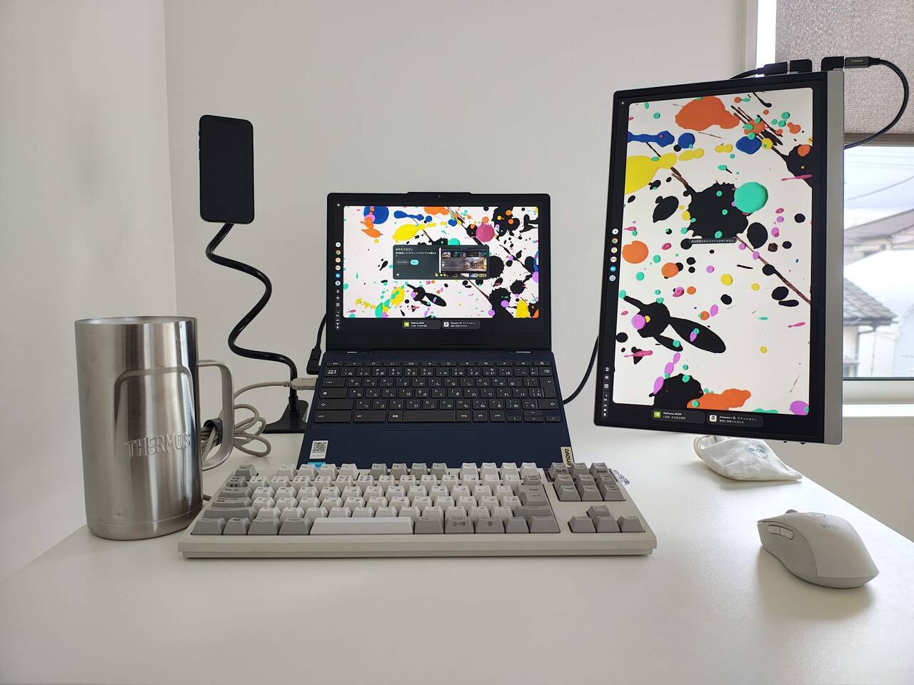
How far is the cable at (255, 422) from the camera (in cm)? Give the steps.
Edge pixels: (203, 458), (314, 377)
Actual span ≈ 16.2 cm
Span in the image = √((314 − 203)² + (458 − 377)²) = 137 px
Focal length ≈ 660 px
Distance = focal length × actual span / span in the image = 660 × 16.2 / 137 = 78.0 cm
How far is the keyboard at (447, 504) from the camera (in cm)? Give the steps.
Edge pixels: (183, 535), (654, 535)
Actual span ≈ 40.6 cm
Span in the image = 654 − 183 = 471 px
Distance = focal length × actual span / span in the image = 660 × 40.6 / 471 = 56.9 cm
